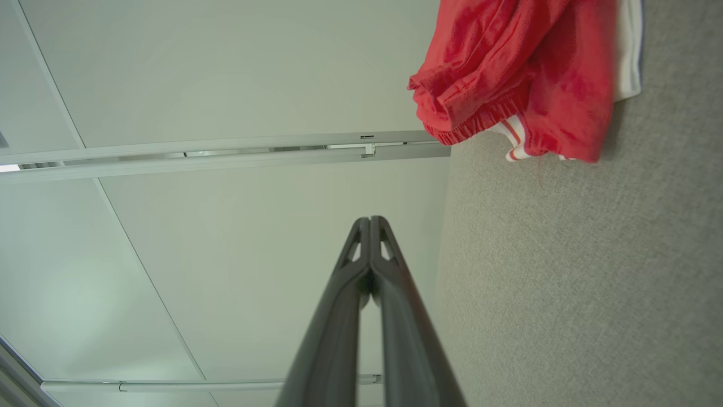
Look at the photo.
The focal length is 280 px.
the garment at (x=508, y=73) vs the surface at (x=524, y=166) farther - the surface at (x=524, y=166)
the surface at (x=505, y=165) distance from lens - 22.4 centimeters
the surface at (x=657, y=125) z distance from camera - 11.1 centimeters
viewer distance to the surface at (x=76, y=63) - 47.5 centimeters
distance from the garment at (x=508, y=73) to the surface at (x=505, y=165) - 10.3 centimeters
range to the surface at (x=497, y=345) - 24.7 centimeters
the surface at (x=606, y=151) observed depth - 13.3 centimeters
